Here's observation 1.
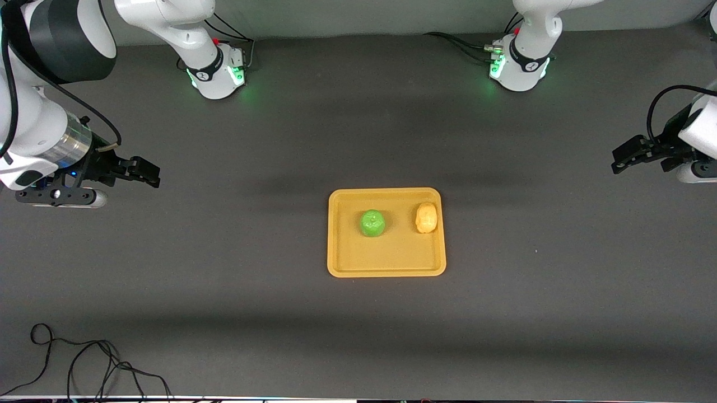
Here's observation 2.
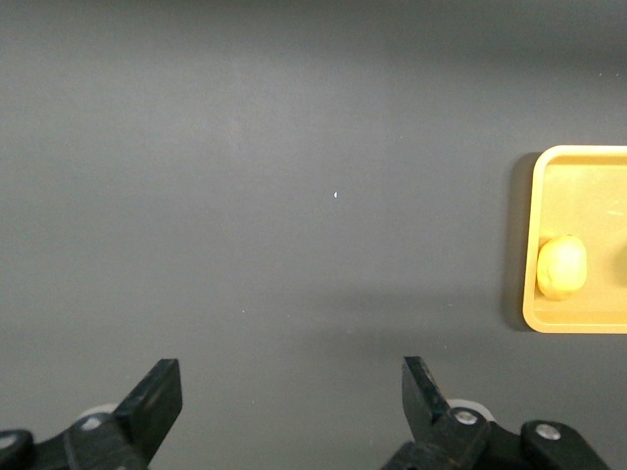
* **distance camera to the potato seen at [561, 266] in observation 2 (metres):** 0.511
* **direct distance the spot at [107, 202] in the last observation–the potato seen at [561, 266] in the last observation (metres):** 0.645
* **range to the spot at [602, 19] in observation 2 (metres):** 0.517
